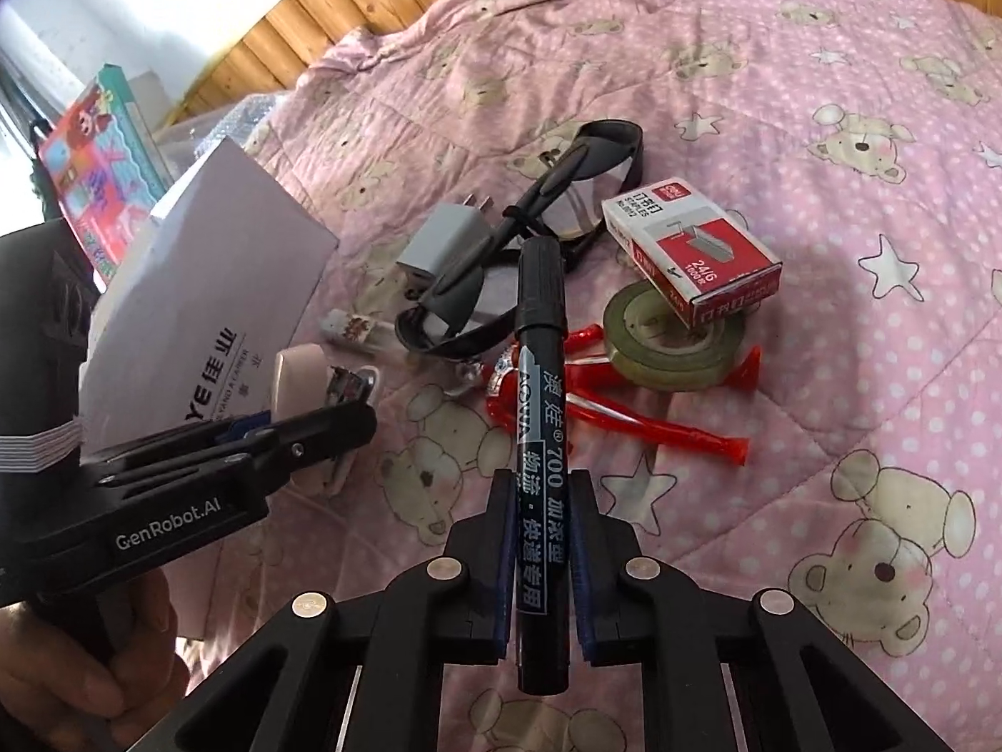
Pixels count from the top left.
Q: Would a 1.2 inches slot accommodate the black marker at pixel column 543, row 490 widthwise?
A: yes
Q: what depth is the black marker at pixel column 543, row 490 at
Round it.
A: approximately 11 centimeters
